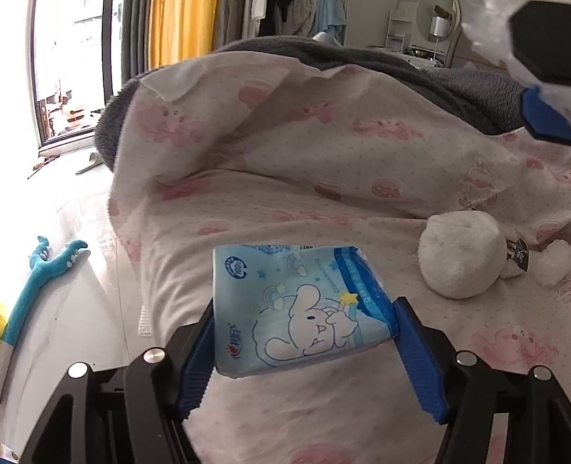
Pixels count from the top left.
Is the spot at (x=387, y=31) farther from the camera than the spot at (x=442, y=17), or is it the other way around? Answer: The spot at (x=387, y=31)
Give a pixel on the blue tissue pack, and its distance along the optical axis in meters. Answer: (x=298, y=318), 0.11 m
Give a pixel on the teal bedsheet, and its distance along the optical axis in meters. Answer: No teal bedsheet in view, so I can't say.
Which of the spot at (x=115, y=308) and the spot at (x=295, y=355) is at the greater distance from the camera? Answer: The spot at (x=115, y=308)
